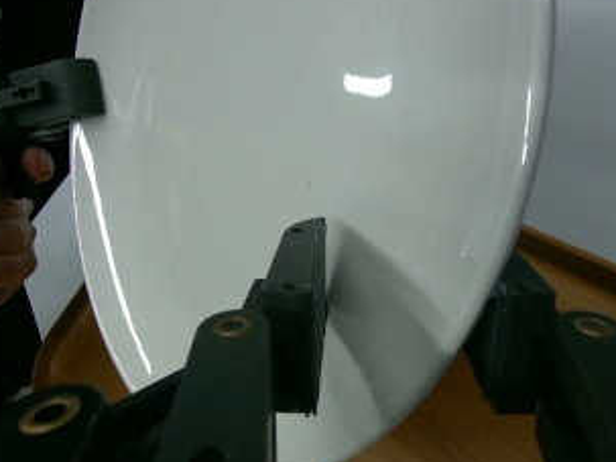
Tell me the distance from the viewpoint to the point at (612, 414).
Around 4.9 centimeters.

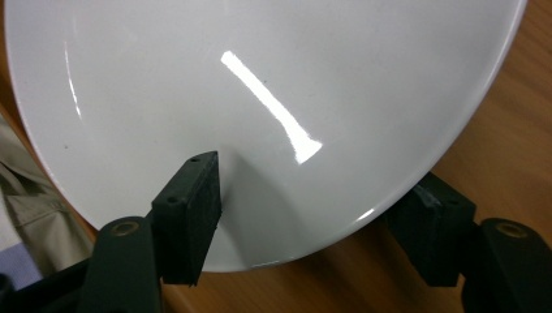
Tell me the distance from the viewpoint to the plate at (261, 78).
Around 9.7 centimeters.

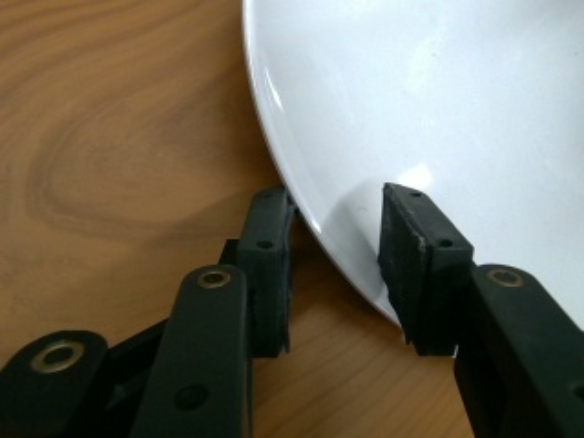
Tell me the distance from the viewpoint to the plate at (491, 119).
Around 13.5 centimeters.

